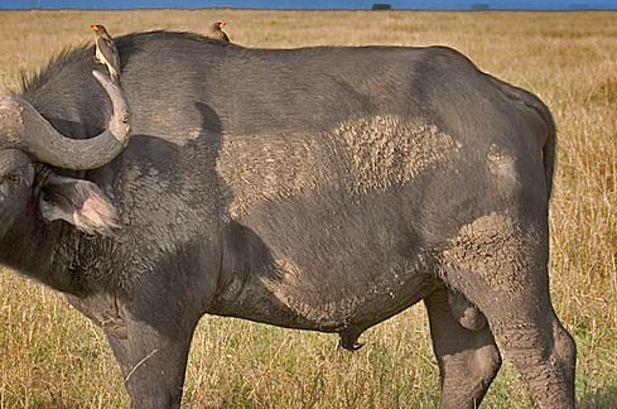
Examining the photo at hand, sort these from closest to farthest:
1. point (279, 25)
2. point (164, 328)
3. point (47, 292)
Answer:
1. point (164, 328)
2. point (47, 292)
3. point (279, 25)

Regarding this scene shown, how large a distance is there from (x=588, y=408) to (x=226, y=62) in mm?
3705

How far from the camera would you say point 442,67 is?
1298 cm

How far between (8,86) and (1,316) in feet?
63.5

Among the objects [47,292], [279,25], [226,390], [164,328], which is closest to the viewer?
[164,328]

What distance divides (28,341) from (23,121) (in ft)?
15.9

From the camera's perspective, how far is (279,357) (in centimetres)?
1589

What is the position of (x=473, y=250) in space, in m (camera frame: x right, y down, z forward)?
(0.82, 0.23, 12.49)

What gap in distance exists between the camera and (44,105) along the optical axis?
12.3 m

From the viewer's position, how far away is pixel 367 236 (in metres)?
12.3

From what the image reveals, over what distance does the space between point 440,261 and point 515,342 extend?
0.63 metres

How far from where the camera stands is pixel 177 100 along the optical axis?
12.3m

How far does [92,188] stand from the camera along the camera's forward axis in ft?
37.1

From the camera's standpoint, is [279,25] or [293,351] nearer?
[293,351]

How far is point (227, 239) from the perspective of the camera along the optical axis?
12.0 metres

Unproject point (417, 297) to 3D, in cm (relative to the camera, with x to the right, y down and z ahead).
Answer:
(56, 48, 1310)

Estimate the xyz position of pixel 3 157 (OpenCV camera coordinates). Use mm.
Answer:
(-1350, -209, 11120)

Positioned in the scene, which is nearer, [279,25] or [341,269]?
[341,269]

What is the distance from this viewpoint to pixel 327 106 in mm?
12504

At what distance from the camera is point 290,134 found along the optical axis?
1231cm

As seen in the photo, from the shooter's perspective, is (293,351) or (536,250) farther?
(293,351)

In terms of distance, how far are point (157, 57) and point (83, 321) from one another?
489 centimetres

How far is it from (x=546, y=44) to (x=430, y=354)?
4693 cm
